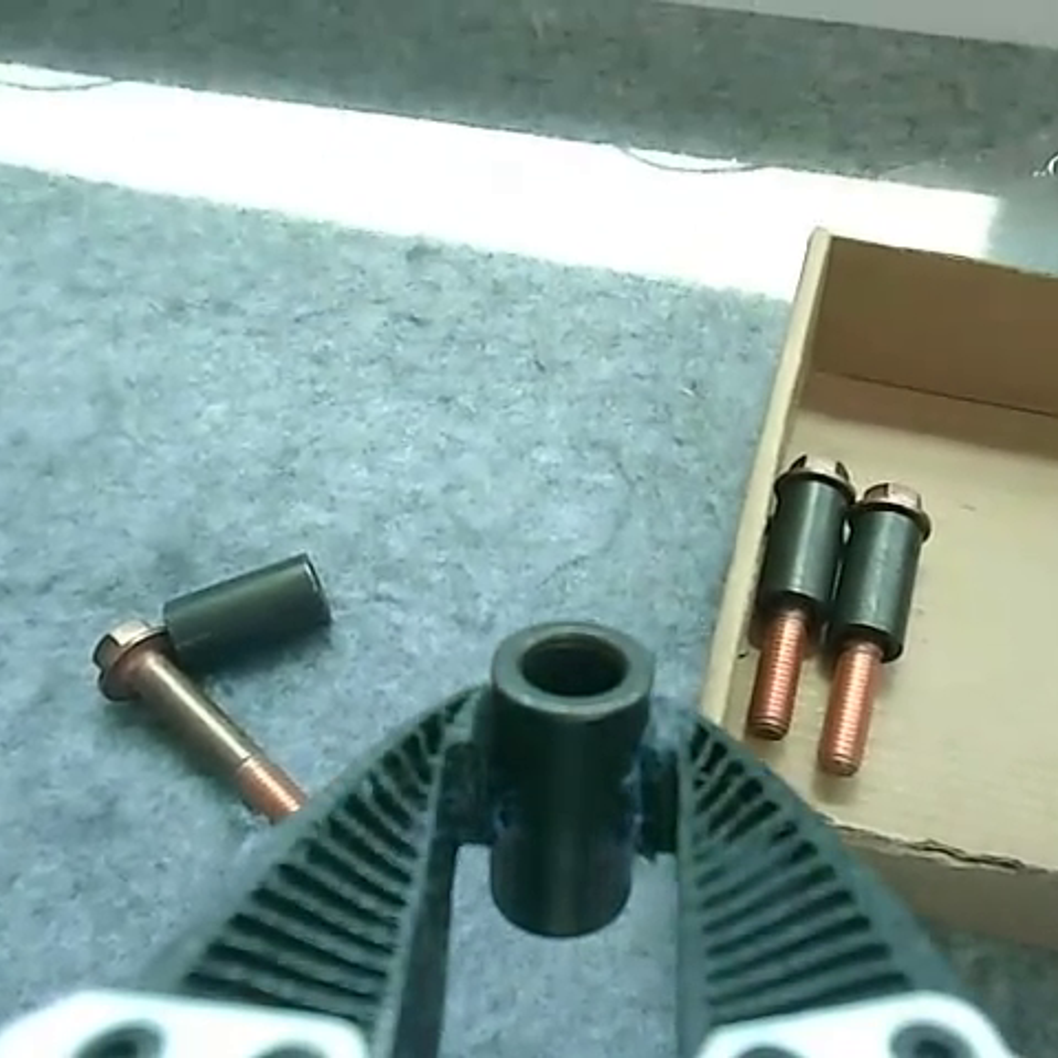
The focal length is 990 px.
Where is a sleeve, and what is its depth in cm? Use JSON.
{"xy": [563, 770], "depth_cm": 11.1}
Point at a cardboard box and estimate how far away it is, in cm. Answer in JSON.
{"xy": [1034, 353], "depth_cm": 27.2}
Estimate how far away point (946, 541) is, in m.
0.26
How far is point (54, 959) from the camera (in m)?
0.20
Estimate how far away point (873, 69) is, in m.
0.39
